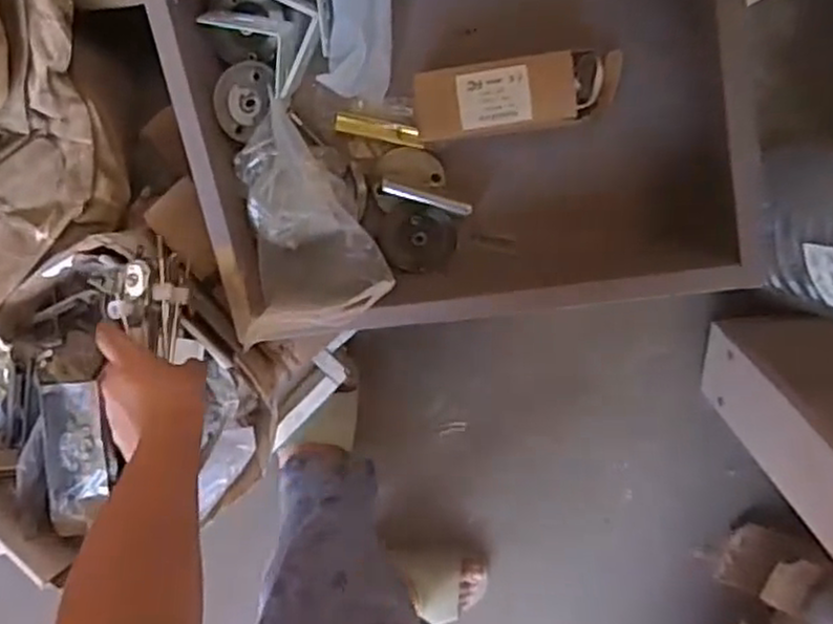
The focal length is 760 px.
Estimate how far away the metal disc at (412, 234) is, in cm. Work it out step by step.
Opposite edges: (377, 237), (457, 237)
Actual size ≈ 6.6 cm
Size in pixels = 457 - 377 = 80 px
Distance from the camera = focal length · actual size / size in pixels = 760 · 6.6 / 80 = 62.7 cm
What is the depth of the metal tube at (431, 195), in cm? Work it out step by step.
Opposite edges: (379, 183), (472, 212)
Actual size ≈ 7.7 cm
Size in pixels = √((472 - 379)² + (212 - 183)²) = 97 px
Distance from the camera = focal length · actual size / size in pixels = 760 · 7.7 / 97 = 60.3 cm
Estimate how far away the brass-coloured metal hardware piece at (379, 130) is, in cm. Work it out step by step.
Opposite edges: (334, 122), (424, 140)
Actual size ≈ 7.4 cm
Size in pixels = √((424 - 334)² + (140 - 122)²) = 92 px
Distance from the camera = focal length · actual size / size in pixels = 760 · 7.4 / 92 = 61.1 cm
